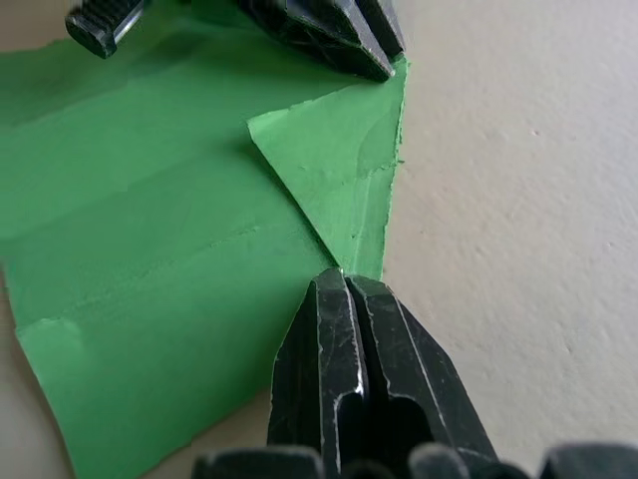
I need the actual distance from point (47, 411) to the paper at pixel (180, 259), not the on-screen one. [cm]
4.8 centimeters
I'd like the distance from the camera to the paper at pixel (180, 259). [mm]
109 millimeters
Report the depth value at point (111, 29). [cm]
12.3 centimeters
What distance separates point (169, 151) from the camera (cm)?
12.8 centimeters
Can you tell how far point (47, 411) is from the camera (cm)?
9.3 centimeters
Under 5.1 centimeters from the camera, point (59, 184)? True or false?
false
